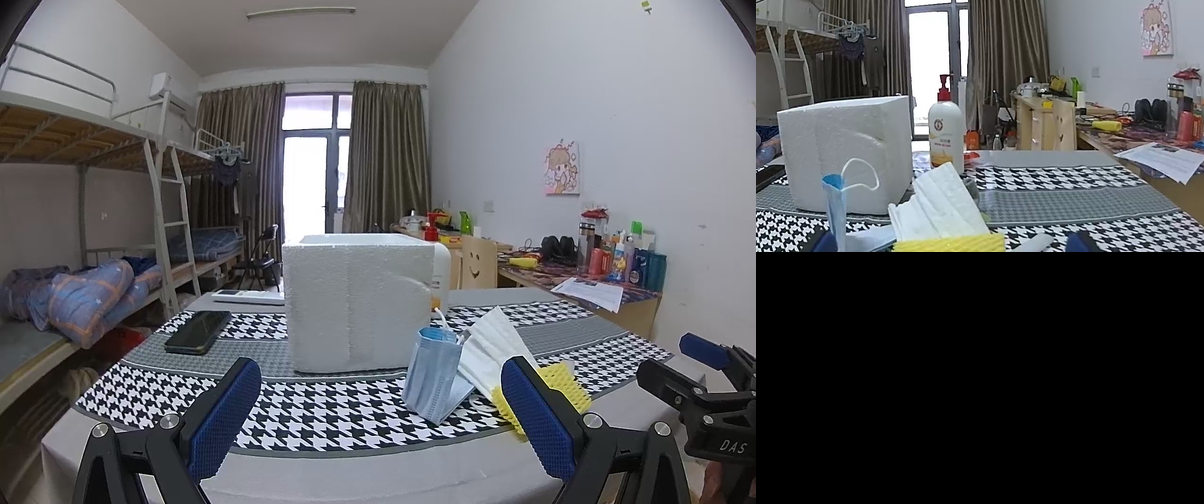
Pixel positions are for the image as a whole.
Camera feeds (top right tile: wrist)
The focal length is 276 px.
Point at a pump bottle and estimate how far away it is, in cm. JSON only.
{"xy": [946, 134], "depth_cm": 51.6}
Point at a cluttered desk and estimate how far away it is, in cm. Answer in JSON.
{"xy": [1175, 157], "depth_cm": 58.0}
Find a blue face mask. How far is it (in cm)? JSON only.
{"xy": [840, 220], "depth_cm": 26.5}
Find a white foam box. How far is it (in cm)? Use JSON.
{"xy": [847, 153], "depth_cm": 36.0}
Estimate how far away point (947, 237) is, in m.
0.291
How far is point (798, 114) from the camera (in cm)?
34.8
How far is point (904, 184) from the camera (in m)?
0.459
